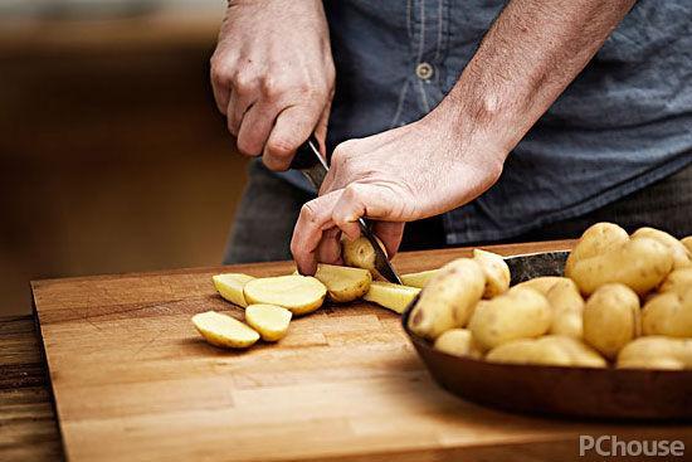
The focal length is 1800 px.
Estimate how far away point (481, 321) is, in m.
1.299
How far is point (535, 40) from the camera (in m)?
1.626
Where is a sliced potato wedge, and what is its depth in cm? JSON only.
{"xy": [287, 292], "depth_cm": 154.3}
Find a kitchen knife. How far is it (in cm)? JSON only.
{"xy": [316, 179], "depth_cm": 175.5}
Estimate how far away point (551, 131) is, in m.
1.815
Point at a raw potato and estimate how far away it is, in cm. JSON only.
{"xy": [547, 353], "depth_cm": 126.0}
